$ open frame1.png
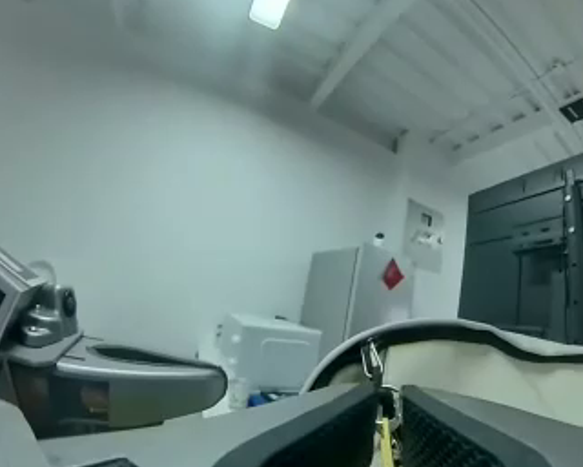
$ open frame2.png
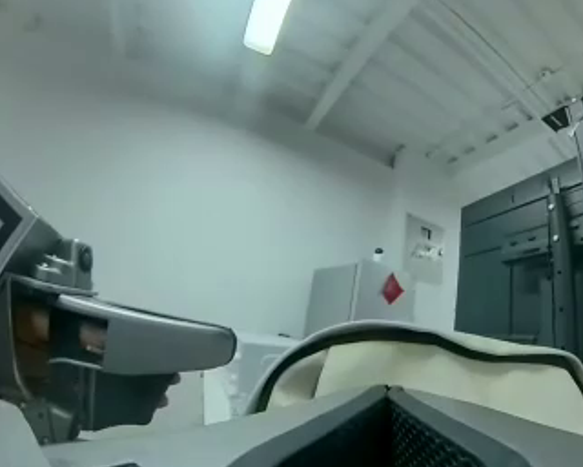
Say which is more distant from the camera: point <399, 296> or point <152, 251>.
Point <152, 251>.

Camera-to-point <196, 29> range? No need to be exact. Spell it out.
One hundred ninety-nine centimetres.

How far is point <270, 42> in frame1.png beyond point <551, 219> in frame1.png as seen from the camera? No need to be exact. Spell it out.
One hundred fifty-one centimetres.

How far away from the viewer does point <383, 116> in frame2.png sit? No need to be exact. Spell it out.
Two hundred thirty-five centimetres.

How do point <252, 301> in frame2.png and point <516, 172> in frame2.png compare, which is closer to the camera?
Point <252, 301> in frame2.png.

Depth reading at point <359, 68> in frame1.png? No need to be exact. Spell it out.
Two hundred four centimetres.

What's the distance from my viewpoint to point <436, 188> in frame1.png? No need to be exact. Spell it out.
Two hundred forty-five centimetres.

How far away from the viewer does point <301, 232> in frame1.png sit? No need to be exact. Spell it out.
Two hundred thirteen centimetres.

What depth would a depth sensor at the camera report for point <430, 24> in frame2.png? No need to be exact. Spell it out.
One hundred forty-one centimetres.

